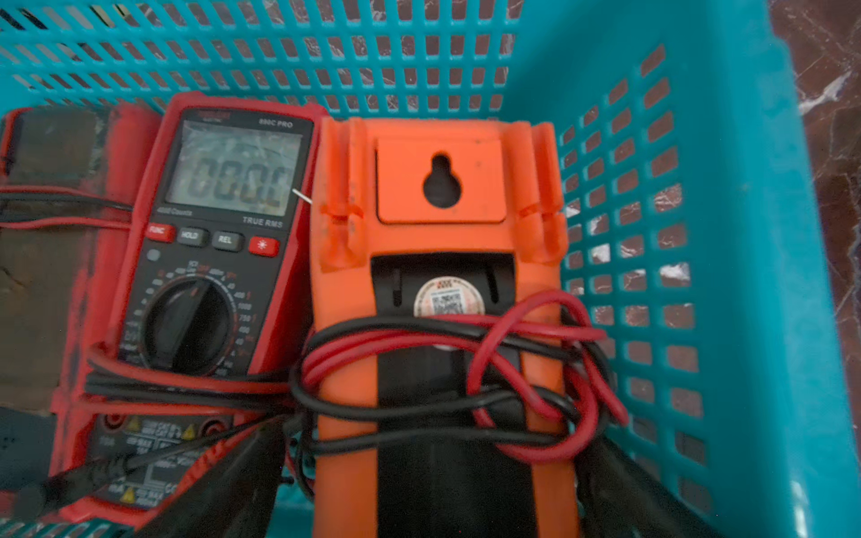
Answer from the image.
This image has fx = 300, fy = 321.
Prompt: What left/right and up/down correction puts the orange multimeter at pixel [441, 230] dead ahead of the jaws?
Response: right 0.005 m and up 0.057 m

Prompt: In the approach direction, what's the distance between the fingertips and the orange multimeter at pixel [441, 230]?
Response: 0.021 m

Prompt: Using the camera on my hand, how far up or down is the red multimeter at pixel [210, 312] from where I point?
Response: up 0.016 m

Prompt: How far does the hand need to go straight ahead to be even with the teal basket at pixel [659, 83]?
Response: 0.048 m

Prompt: Move the end effector until it points at the teal basket — how far in each direction, sideways and vertical?
Response: right 0.074 m and up 0.093 m

